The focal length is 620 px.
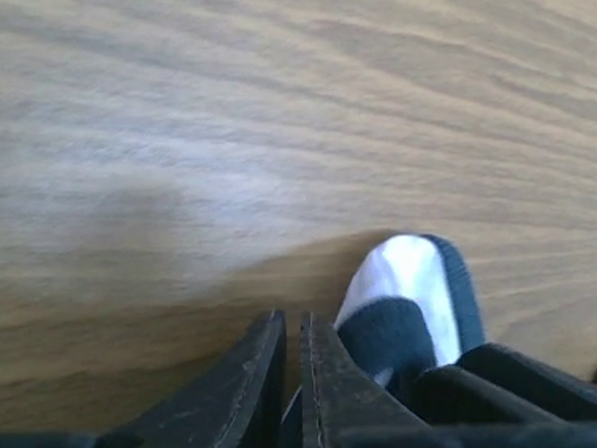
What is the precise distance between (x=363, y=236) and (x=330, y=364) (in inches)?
3.10

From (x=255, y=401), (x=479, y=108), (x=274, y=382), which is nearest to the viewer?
(x=255, y=401)

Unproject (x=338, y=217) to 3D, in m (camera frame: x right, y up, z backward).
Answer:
(0.011, 0.002, -0.170)

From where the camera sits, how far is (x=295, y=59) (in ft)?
0.52

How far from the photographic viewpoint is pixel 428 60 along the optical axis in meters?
0.19

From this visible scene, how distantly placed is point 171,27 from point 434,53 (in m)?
0.09

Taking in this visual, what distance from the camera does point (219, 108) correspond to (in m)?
0.15

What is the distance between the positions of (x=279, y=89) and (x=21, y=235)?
69 mm

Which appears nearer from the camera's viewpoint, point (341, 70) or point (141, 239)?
point (141, 239)

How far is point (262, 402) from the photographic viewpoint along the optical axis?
100 mm

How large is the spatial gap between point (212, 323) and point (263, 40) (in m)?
0.07

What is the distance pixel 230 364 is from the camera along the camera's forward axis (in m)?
0.11

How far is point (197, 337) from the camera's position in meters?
0.15

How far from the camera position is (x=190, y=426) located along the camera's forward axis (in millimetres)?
82

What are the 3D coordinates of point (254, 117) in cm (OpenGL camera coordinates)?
(-1.1, 2.6, -15.2)

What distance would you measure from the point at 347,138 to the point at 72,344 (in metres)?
0.09

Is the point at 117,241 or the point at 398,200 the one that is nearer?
the point at 117,241

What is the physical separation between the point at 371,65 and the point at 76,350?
10.6 cm

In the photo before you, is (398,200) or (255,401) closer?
(255,401)

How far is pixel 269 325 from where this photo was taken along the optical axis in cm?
13.4

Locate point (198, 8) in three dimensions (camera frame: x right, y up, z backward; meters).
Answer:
(-0.022, 0.048, -0.141)

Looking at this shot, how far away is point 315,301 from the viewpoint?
0.17 m

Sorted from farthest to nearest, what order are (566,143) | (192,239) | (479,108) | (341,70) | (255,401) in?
(566,143)
(479,108)
(341,70)
(192,239)
(255,401)
